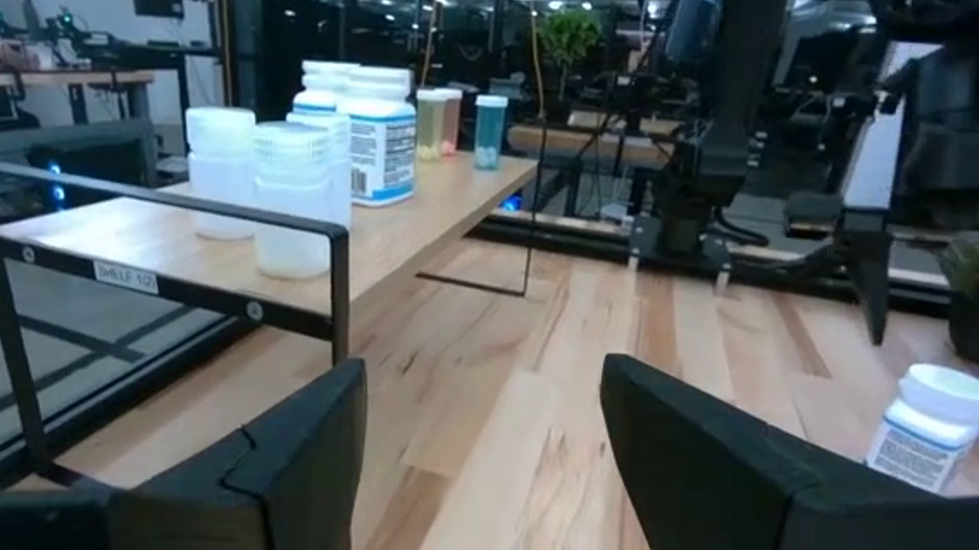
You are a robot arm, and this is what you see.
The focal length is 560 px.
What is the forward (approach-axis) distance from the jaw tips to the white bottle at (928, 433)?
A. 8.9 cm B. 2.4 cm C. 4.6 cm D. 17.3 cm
D
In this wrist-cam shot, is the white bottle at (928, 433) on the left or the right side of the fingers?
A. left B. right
B
